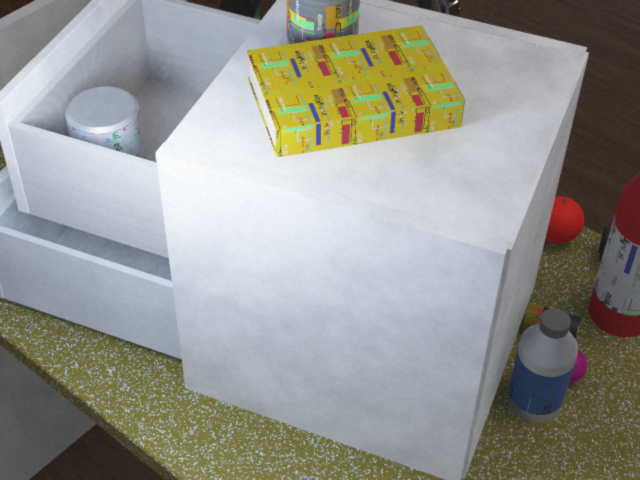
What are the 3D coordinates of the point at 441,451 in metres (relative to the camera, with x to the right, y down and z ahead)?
(0.123, 0.215, 1.089)

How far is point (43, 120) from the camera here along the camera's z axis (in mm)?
1089

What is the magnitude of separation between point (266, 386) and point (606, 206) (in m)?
1.632

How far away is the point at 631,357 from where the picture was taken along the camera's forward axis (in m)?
1.238

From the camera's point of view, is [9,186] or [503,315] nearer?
[503,315]

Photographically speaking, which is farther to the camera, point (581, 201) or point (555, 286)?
point (581, 201)

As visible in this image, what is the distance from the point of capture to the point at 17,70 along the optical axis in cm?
150.5

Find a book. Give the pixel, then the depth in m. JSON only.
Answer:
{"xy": [353, 90], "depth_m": 0.965}

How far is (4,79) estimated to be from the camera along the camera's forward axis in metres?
1.495

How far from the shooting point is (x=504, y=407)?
46.70 inches

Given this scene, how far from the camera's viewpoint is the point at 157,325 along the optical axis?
1.180 meters

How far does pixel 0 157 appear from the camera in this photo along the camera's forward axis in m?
1.465

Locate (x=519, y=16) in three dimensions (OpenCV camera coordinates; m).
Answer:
(0.581, -0.651, 3.124)

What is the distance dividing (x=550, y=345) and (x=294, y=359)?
262 mm

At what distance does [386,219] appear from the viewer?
2.937ft

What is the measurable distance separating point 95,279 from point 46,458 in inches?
38.68

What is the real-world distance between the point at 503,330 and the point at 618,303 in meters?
0.244
